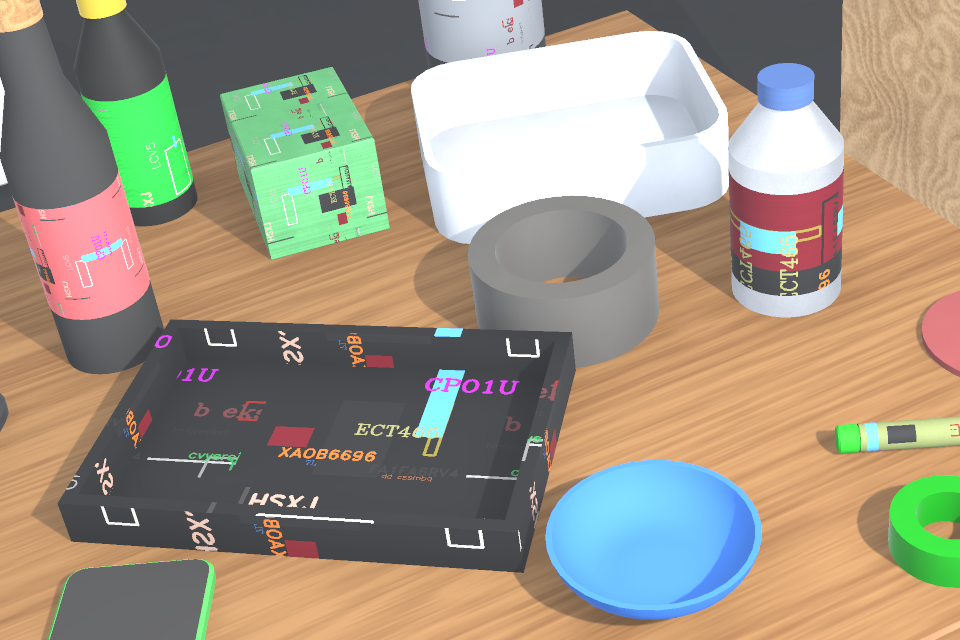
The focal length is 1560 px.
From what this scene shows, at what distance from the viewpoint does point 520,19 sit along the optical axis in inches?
43.18

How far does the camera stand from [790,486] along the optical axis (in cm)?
77.6

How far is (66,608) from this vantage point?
0.75m

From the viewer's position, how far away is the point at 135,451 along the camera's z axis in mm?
854

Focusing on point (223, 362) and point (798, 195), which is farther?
point (223, 362)

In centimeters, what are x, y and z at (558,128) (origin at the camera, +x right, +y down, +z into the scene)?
(5.5, -13.4, 109.4)

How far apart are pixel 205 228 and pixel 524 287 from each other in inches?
11.11

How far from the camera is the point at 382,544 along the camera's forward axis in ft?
2.48

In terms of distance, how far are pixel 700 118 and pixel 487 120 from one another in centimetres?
15.7

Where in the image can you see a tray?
[331, 444]

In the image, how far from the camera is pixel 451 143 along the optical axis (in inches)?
43.07

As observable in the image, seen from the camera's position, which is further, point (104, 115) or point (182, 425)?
point (104, 115)

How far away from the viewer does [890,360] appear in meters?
0.85

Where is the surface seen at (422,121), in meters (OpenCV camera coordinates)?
(-0.038, -0.131, 1.025)

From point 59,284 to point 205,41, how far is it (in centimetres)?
201.2

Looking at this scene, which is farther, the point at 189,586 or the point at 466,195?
the point at 466,195

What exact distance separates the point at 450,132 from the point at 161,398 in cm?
32.6

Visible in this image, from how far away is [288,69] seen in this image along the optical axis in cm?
268.9
